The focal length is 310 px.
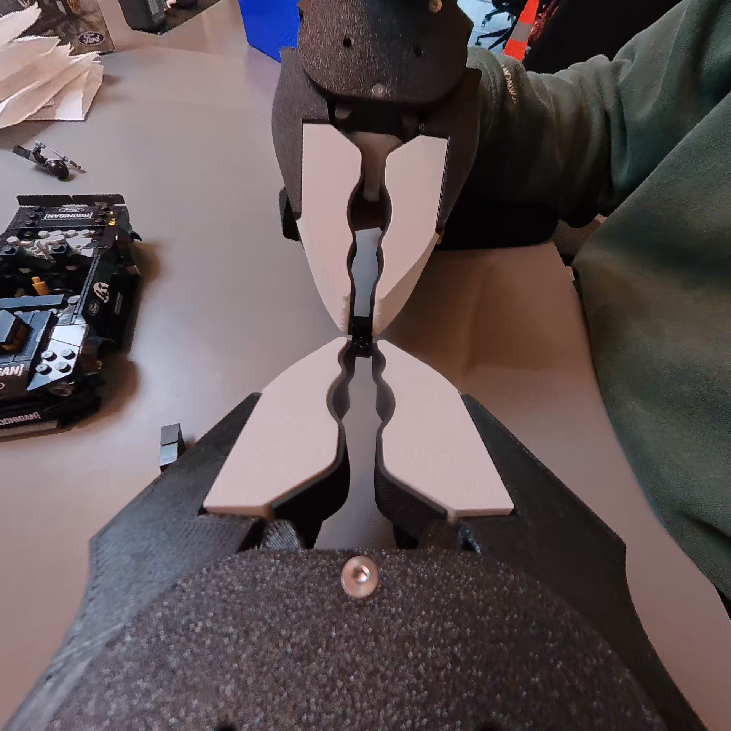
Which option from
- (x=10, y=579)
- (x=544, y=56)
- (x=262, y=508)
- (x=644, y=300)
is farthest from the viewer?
(x=544, y=56)

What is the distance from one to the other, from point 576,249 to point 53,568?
1.429ft

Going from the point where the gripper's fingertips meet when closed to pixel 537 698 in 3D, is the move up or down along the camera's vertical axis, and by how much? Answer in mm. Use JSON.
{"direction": "down", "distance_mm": 51}

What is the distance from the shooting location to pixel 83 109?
34.0 centimetres

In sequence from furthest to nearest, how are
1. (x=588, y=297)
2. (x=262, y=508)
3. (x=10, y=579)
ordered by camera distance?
1. (x=588, y=297)
2. (x=10, y=579)
3. (x=262, y=508)

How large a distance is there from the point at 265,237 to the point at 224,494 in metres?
0.25

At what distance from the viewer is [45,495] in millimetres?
146

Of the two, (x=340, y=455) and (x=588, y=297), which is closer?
(x=340, y=455)

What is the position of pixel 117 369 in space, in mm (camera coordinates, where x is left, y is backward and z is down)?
(149, -184, 2)

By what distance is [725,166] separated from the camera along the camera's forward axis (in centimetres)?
16.9

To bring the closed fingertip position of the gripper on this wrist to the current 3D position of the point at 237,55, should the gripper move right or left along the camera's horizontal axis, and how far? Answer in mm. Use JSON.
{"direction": "left", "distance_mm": 210}

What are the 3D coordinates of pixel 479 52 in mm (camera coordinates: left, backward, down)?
(-80, -215, -219)

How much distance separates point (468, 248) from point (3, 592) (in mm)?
352

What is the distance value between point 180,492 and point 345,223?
12.0 cm

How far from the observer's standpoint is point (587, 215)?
0.30 m

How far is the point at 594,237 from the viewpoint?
0.26 metres

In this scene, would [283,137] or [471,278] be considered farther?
[471,278]

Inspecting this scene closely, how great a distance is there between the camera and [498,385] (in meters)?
0.21

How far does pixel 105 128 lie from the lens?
0.33 metres

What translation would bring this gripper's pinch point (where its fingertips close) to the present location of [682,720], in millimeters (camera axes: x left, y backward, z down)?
(-42, 104, 55)

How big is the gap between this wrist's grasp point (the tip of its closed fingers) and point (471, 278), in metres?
0.16

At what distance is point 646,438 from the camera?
174 mm

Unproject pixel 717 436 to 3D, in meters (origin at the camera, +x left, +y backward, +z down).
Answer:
(-0.169, -0.147, 0.034)

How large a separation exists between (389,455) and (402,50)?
0.17 metres

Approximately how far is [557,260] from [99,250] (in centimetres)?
36.3

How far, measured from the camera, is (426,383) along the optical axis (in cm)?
9.9

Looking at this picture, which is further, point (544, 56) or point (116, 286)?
point (544, 56)
